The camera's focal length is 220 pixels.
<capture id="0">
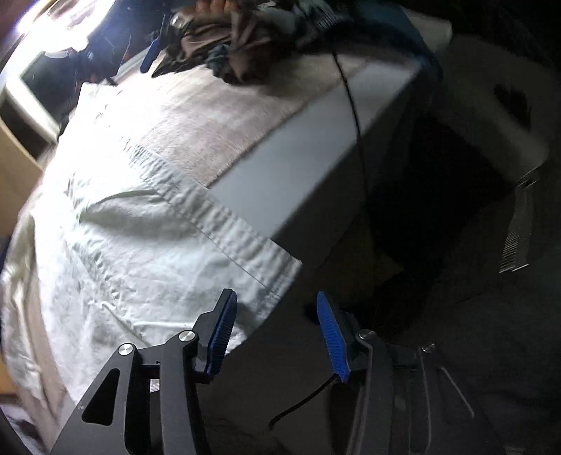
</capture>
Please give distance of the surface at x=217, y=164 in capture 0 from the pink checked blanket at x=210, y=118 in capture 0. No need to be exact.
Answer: 7 cm
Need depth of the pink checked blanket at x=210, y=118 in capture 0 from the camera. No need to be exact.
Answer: 20 cm
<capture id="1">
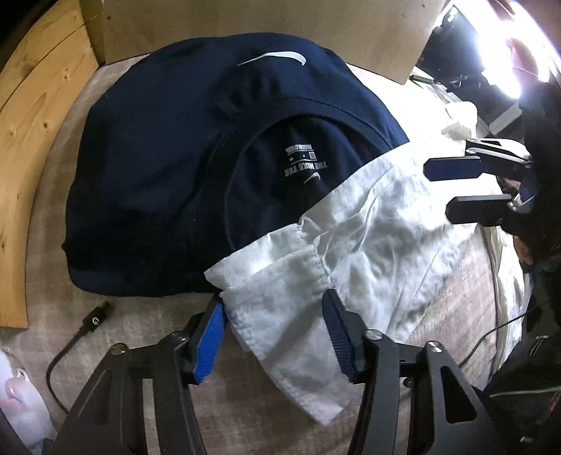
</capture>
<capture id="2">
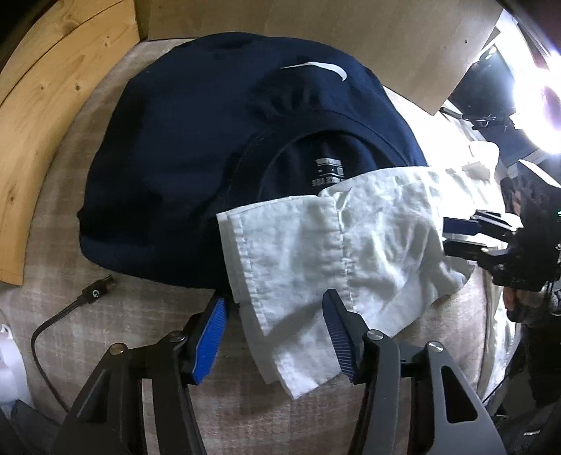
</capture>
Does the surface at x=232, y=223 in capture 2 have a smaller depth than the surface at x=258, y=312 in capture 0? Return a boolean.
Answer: true
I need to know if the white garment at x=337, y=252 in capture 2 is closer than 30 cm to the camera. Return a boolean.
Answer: true
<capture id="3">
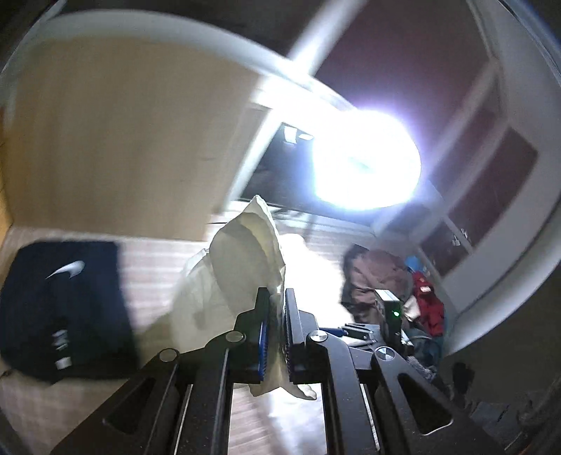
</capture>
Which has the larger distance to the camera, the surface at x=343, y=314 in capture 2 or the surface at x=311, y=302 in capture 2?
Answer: the surface at x=311, y=302 in capture 2
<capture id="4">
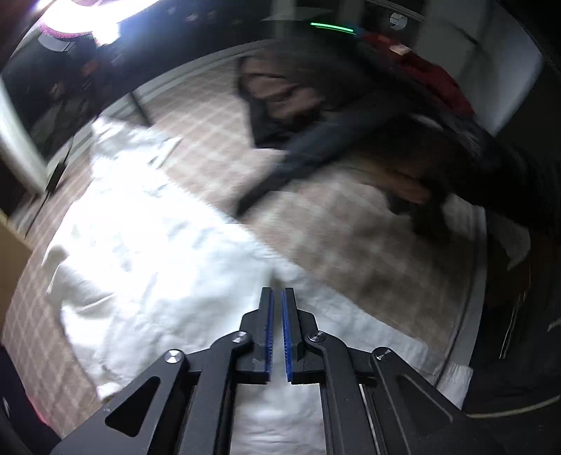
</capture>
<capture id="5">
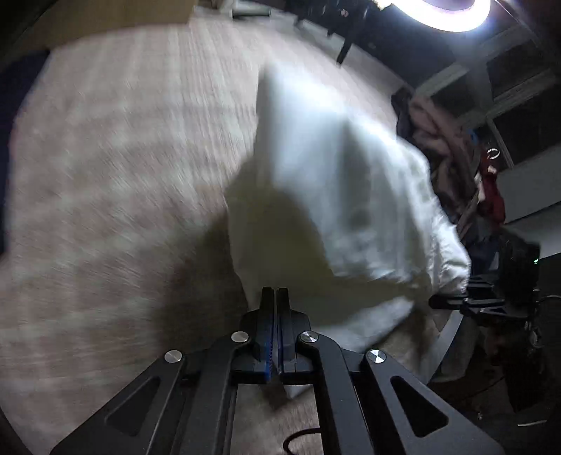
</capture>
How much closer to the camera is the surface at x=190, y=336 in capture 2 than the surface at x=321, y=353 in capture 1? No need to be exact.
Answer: 4 cm
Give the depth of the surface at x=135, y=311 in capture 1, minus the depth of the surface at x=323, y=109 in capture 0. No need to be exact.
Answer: -4 cm
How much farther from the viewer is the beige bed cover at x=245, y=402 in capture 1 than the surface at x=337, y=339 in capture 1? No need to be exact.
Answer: 5 cm
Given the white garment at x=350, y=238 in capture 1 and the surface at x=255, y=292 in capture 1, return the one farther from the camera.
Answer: the white garment at x=350, y=238 in capture 1
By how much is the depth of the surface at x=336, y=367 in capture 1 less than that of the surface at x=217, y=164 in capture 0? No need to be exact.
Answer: 6 cm
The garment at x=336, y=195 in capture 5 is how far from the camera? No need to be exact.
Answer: 11 cm
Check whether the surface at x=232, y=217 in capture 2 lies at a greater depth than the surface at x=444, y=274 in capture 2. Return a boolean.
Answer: false
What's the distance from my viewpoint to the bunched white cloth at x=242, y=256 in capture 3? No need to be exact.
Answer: 14 cm
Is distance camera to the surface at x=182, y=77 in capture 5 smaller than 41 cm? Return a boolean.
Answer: true
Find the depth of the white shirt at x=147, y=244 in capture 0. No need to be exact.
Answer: 15 cm
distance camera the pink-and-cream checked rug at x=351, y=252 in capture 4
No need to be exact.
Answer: 23 cm
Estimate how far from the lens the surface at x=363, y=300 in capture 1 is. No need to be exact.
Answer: 13 cm
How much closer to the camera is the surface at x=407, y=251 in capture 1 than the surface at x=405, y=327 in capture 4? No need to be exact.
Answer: 4 cm
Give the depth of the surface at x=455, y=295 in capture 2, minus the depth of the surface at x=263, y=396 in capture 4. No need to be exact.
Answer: 3 cm
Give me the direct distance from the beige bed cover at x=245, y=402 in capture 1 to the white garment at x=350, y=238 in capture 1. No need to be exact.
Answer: 16 cm
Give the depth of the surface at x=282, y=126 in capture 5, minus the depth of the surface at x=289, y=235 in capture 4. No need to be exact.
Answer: -14 cm
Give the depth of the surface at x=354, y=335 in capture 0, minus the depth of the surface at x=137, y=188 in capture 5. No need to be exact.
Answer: -5 cm
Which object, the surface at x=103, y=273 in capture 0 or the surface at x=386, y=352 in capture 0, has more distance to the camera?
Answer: the surface at x=103, y=273 in capture 0
